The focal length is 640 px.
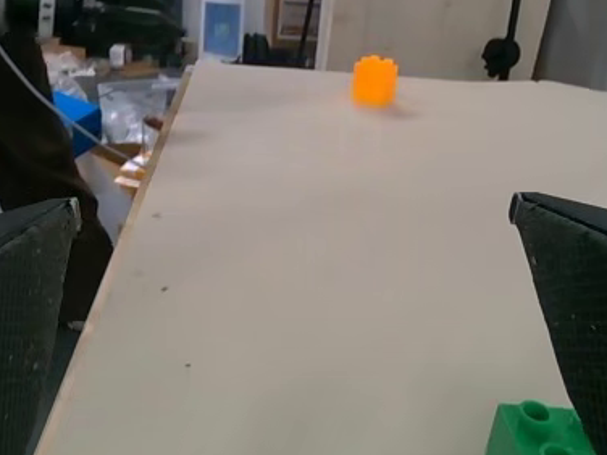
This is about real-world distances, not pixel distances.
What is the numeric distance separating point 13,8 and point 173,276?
0.868 feet

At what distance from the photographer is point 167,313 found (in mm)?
280

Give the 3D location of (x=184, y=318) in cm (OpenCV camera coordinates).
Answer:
(-5.2, 3.9, 27.9)

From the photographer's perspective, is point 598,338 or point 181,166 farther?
point 181,166

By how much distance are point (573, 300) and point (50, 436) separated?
0.183 m

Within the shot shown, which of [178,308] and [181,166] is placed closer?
[178,308]

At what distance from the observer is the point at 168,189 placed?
39.1 cm

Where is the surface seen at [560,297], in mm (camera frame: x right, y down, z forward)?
(36, 10, 93)

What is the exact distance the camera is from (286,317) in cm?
28.8

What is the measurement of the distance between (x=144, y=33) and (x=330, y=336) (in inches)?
11.51

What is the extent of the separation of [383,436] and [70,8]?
0.368 meters

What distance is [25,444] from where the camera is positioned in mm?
79

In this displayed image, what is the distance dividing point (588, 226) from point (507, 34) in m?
1.310

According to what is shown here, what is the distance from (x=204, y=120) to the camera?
0.517m

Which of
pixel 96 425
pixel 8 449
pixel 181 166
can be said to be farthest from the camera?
pixel 181 166

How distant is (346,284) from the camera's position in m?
0.316

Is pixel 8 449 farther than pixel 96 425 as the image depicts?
No

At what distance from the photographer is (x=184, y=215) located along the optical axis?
0.364 meters

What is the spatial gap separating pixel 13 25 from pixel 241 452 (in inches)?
14.59

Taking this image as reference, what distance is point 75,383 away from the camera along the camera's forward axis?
0.236 meters

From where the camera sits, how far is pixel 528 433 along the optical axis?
0.594 feet

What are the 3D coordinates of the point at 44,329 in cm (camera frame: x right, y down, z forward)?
(-3.6, 1.4, 8.7)

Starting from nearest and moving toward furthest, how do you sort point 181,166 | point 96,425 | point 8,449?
point 8,449 → point 96,425 → point 181,166
